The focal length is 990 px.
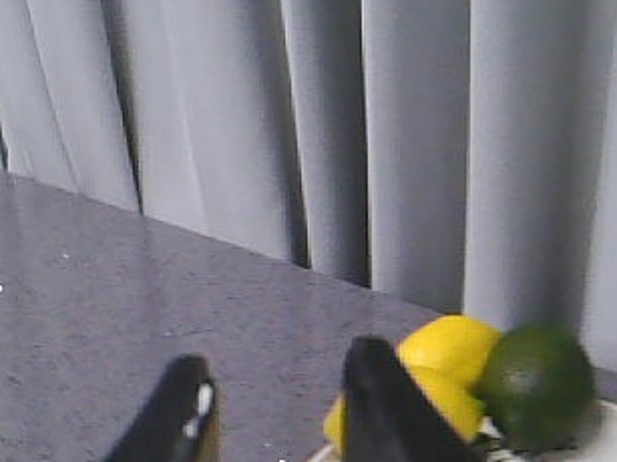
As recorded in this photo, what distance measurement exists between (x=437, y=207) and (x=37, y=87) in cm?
43.0

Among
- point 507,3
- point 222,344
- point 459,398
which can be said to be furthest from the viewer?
point 222,344

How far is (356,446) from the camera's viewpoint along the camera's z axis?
0.097 metres

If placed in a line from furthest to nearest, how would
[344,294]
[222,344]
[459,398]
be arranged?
[344,294] → [222,344] → [459,398]

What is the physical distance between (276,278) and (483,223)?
0.630 ft

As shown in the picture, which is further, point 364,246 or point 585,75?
point 364,246

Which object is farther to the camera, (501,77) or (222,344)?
(222,344)

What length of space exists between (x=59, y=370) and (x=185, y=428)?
65.9 centimetres

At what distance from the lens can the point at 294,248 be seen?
33.90 inches

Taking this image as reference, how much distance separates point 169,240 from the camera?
2.947ft

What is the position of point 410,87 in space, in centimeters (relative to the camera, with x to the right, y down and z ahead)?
(7.5, -10.6, 72.4)

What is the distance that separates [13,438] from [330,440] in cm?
21.1

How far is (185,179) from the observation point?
894 millimetres

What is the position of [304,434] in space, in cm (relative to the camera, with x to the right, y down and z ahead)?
(-0.3, 12.9, 64.3)

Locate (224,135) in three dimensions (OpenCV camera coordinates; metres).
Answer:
(-0.071, -0.080, 0.823)

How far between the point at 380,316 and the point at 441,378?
0.177 meters

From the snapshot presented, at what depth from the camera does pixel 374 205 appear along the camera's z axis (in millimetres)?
785

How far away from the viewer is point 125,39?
879 mm

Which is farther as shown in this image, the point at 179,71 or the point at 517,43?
the point at 179,71

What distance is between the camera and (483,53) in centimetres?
65.1

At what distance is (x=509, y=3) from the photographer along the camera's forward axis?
0.627 metres

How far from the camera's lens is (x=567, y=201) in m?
0.707

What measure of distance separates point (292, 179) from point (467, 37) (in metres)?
0.209
